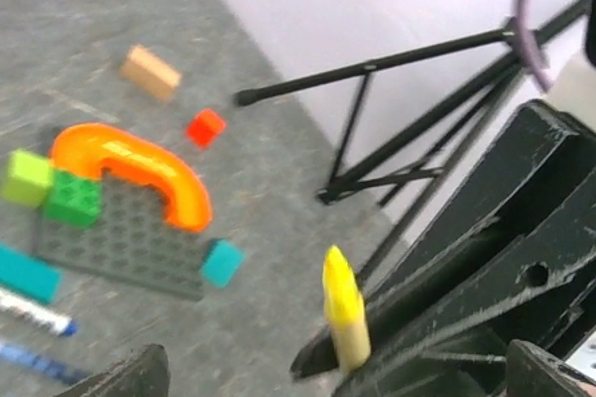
Query: How far does the hand have to reach forward to get level with the shorter grey-and-blue stick at (14, 350), in cm?
Result: 10.2cm
Query: Where does the shorter grey-and-blue stick at (14, 350) sit, left or right, with respect to the gripper?
Result: Left
